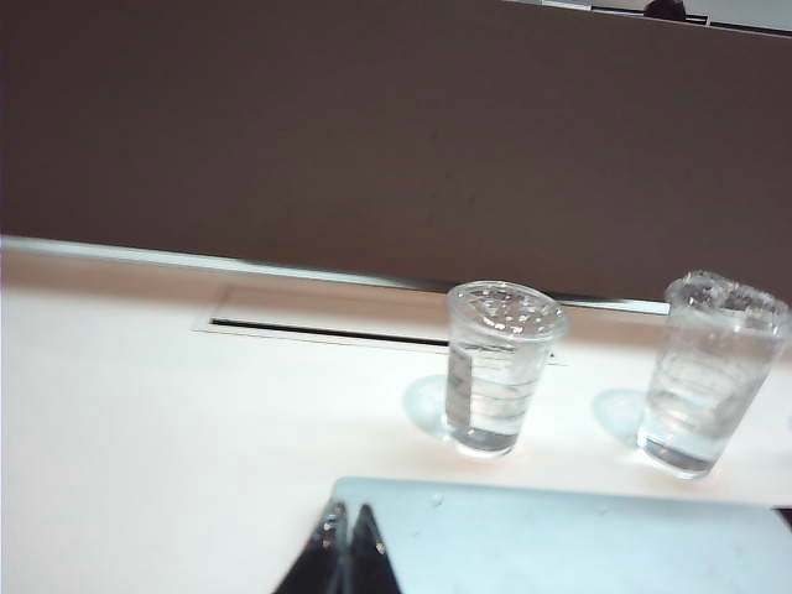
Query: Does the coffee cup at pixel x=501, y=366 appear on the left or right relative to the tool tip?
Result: Right.
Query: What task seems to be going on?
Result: Possibly handling clear cups
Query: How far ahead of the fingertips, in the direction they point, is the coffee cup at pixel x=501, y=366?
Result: Approx. 0.277 metres.
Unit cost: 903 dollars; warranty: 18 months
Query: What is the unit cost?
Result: 903 dollars
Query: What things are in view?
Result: Two clear plastic cups, a pale flat panel, a white table with a dark slot, a dark brown panel behind it, and dark gripper tips.
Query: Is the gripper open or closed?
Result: The gripper looks closed or nearly closed, with its tips close together.
